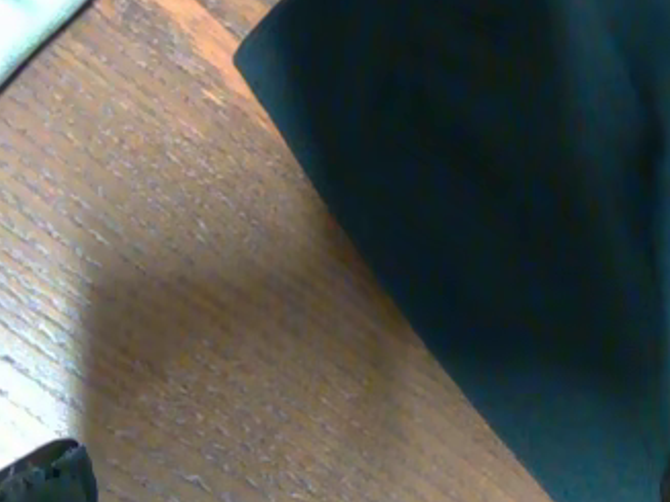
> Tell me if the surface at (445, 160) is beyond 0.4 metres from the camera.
No.
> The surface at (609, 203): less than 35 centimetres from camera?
Yes.
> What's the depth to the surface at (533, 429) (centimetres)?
Approx. 16.8 centimetres.
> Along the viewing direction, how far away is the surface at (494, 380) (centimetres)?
Approx. 16.6 centimetres.
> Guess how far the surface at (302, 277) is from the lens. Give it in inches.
Approx. 6.3 inches.
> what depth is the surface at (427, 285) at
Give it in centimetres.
Approx. 16.4 centimetres.
